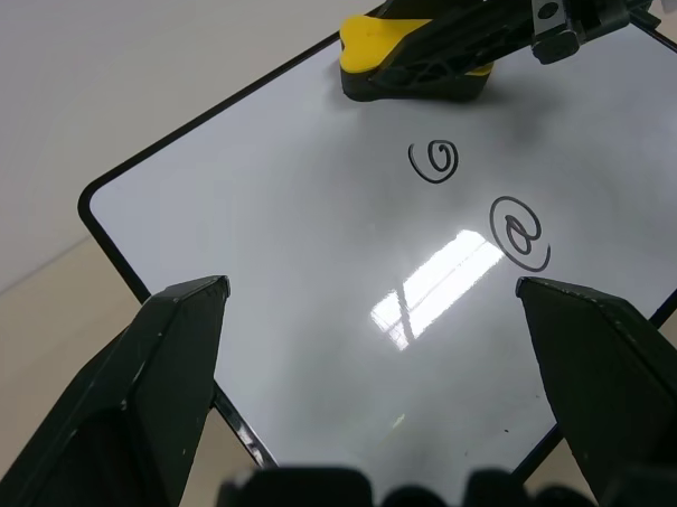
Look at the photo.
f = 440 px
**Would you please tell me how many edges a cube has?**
Twelve edges

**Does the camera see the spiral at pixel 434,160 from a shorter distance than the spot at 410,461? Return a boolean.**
false

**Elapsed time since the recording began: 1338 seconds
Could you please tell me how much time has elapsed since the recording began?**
1338 seconds have elapsed since the recording began.

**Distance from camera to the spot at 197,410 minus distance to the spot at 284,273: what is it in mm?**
about -86 mm

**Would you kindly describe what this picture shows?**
A gripper's dark fingers frame a white board with a black border, which has two curly black marks on it and a yellow and black object resting at the top.

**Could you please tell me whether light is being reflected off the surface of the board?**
Yes, a bright patch of light is reflected on the board.

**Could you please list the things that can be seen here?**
There is a whiteboard with a black edge, two drawn black curls, a yellow and black object, a black mechanical part above and two dark gripper fingers.

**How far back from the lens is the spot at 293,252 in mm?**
about 173 mm

